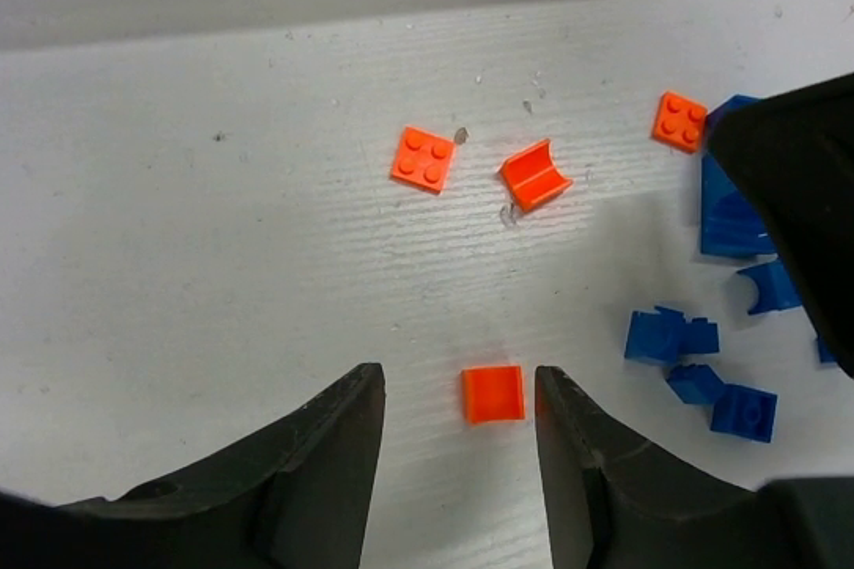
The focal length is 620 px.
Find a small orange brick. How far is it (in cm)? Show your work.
Position in the image: (422, 161)
Edge pixels: (414, 186), (432, 135)
Size in pixels = sqrt((432 - 414)**2 + (186 - 135)**2) = 54 px
Actual size ~ 1.6 cm
Depth = focal length * actual size / size in pixels = 620 * 1.6 / 54 = 18.4 cm
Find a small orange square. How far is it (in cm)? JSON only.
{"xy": [681, 115], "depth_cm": 20.6}
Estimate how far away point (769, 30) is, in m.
0.220
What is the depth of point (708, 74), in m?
0.212
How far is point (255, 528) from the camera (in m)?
0.068
